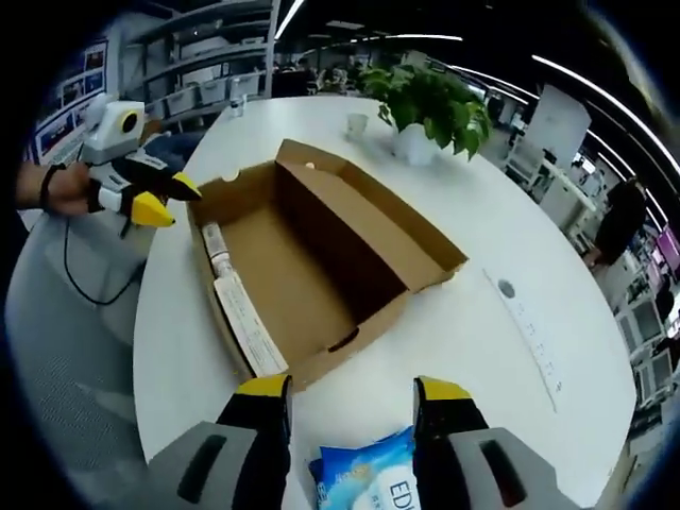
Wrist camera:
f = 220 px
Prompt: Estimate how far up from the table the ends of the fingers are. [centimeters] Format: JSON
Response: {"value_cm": 11.3}

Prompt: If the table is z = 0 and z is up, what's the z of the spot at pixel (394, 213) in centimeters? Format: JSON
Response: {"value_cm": 2.7}

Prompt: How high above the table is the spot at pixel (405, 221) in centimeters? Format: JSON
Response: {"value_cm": 2.7}

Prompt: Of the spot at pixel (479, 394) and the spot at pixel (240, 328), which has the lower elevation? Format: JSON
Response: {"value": "spot at pixel (479, 394)"}

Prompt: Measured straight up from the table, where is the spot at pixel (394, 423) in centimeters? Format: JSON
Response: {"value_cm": 0.0}

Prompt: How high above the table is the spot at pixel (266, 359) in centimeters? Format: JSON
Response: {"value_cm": 6.7}

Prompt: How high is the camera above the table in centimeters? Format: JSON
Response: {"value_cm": 24.5}

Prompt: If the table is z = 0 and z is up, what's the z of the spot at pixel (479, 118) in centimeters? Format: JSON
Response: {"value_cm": 20.9}

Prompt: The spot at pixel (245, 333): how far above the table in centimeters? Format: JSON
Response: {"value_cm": 6.7}

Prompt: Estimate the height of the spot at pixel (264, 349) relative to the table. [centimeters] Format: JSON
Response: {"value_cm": 6.7}

